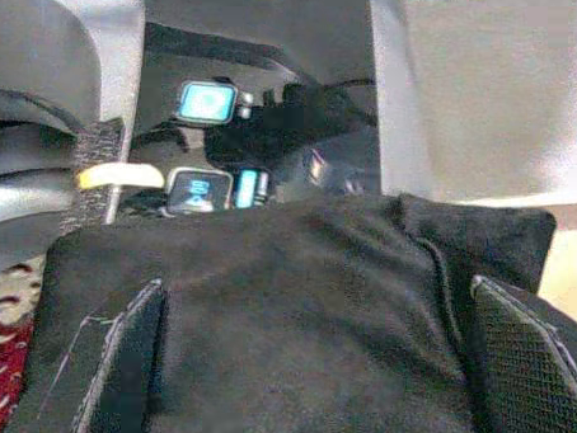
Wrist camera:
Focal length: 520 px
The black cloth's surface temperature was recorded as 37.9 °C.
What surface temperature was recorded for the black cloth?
The recorded surface temperature was 37.9 °C.
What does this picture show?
A black cloth lies in front of a dark, glossy surface with small glowing screens, and parts of a gripper show at the lower edges.
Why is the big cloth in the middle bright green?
The cloth isn't green; it is black.
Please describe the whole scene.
A large black cloth fills the lower middle of the view, with dark textured gripper fingers on either side of it. Behind it is a shiny dark surface with small lit blue-white displays, bordered by pale grey panels. A bit of red and white patterned material shows at the lower left.
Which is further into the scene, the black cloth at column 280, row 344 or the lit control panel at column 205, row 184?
the lit control panel
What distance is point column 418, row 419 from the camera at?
approx. 4.1 inches
